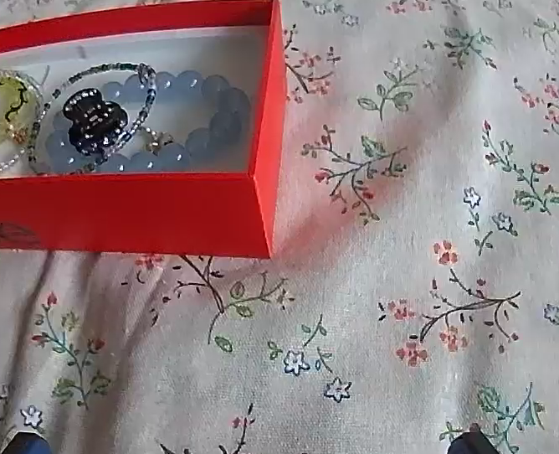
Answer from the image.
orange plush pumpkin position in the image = orange plush pumpkin not visible
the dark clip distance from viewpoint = 182 mm
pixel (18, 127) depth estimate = 206 mm
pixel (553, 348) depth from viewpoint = 181 mm
